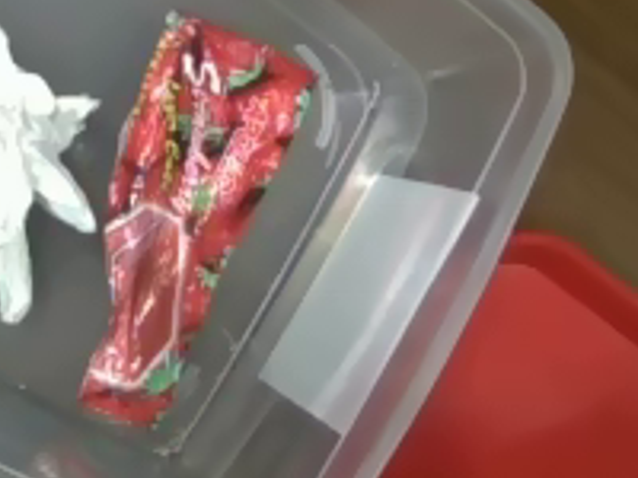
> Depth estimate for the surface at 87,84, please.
From the lens, the surface at 87,84 is about 34.7 cm away.
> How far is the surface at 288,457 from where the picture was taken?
From the viewpoint of this photo, the surface at 288,457 is 34.7 cm away.
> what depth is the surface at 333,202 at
The photo places the surface at 333,202 at a depth of 38.4 cm.
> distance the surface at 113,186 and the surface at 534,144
Measured in 3D, the distance from the surface at 113,186 to the surface at 534,144 is 13.7 cm.
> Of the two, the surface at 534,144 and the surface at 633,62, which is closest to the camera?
Of the surface at 534,144 and the surface at 633,62, the camera is closer to the surface at 534,144.
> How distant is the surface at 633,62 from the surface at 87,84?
The actual distance between the surface at 87,84 and the surface at 633,62 is close to 22.9 cm.
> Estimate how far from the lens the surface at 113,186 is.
The camera is separated from the surface at 113,186 by 34.3 cm.
